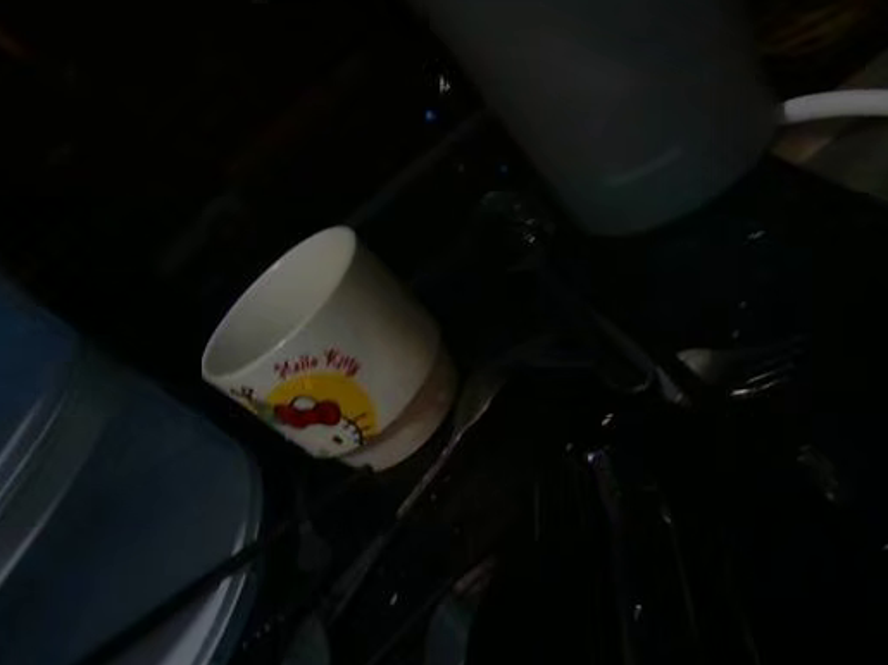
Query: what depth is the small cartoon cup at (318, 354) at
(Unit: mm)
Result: 271 mm
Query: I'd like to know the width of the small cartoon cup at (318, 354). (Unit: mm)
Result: 111 mm
